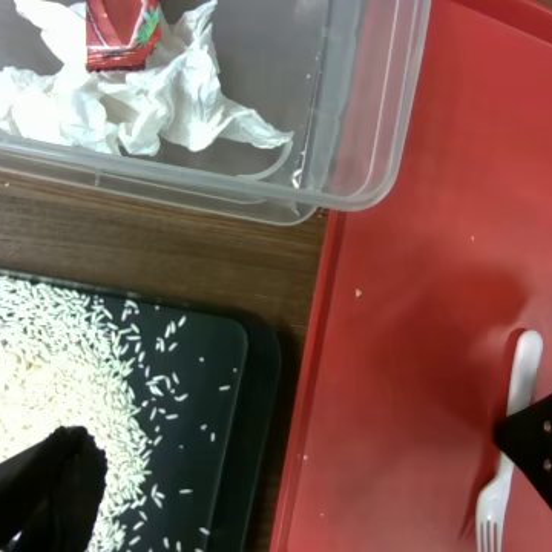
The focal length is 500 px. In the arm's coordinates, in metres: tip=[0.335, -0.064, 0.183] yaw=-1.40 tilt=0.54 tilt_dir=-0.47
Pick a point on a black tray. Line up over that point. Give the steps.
Black tray: pixel (226, 338)
Spot straight below the gripper: (223, 327)
Error right in the picture ≈ 0.001 m
Error up in the picture ≈ -0.005 m
Picture right, in the arm's axes = (cos(yaw), sin(yaw)) = (cos(-1.40), sin(-1.40)) = (0.170, -0.985)
Picture up, in the arm's axes = (-sin(yaw), cos(yaw)) = (0.985, 0.170)
Move = error right × picture right + error up × picture up = 0.001 × (0.170, -0.985) + (-0.005) × (0.985, 0.170) = (-0.005, -0.002) m
Target = tip + move = (0.335, -0.064) + (-0.005, -0.002) = (0.330, -0.066) m
Distance to move = √((-0.005)² + (-0.002)²) = 0.005 m
Lined up before moving (within 0.02 m)? 0.005 < 0.02, so yes
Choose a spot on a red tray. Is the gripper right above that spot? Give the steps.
Red tray: pixel (546, 197)
Spot straight below the gripper: (223, 327)
Error right in the picture ≈ 0.222 m
Error up in the picture ≈ 0.083 m
Picture right, in the arm's axes = (cos(yaw), sin(yaw)) = (cos(-1.40), sin(-1.40)) = (0.170, -0.985)
Picture up, in the arm's axes = (-sin(yaw), cos(yaw)) = (0.985, 0.170)
Move = error right × picture right + error up × picture up = 0.222 × (0.170, -0.985) + 0.083 × (0.985, 0.170) = (0.119, -0.205) m
Target = tip + move = (0.335, -0.064) + (0.119, -0.205) = (0.454, -0.269) m
Distance to move = √(0.119² + (-0.205)²) = 0.237 m
Lined up (within 0.02 m)? 0.237 ≥ 0.02, so no
